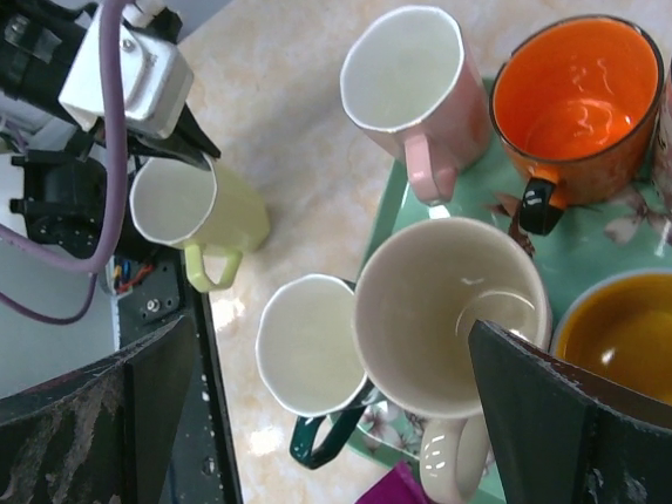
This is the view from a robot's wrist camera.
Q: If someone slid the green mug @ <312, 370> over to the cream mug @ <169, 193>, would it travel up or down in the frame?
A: up
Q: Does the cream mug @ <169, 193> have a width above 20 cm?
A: no
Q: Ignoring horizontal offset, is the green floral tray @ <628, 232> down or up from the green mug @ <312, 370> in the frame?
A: up
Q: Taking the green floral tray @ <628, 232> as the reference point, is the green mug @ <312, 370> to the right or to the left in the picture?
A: left
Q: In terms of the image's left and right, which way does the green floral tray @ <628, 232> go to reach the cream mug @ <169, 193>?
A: left
